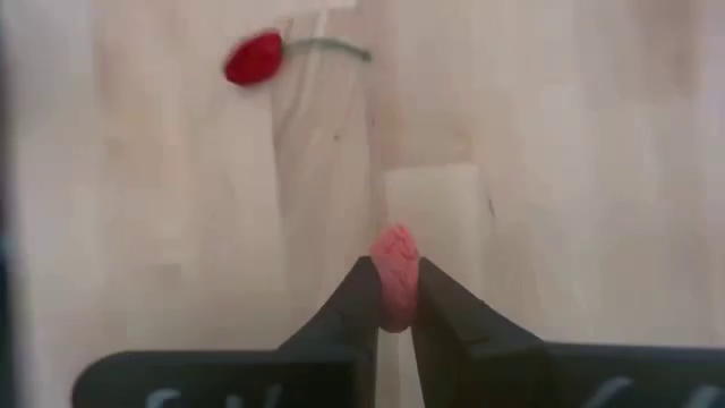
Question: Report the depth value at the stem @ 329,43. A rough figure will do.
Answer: Roughly 17 centimeters.

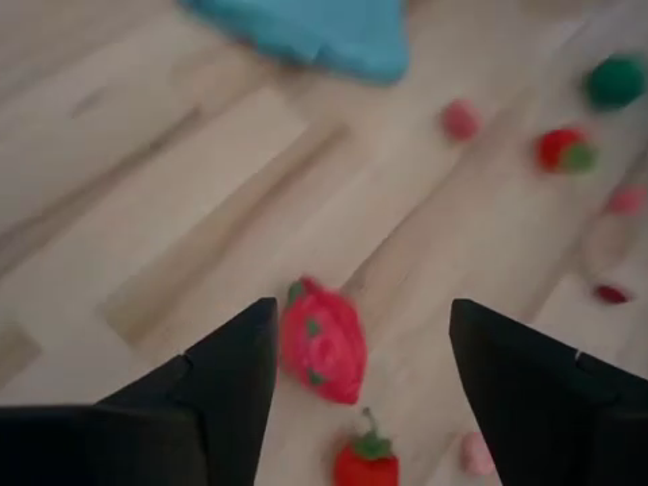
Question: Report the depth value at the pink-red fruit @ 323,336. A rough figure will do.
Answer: Roughly 24 centimeters.

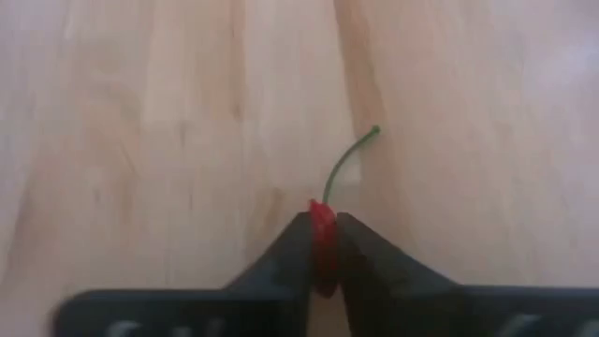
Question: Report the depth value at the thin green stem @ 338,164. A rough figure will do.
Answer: Roughly 12 centimeters.

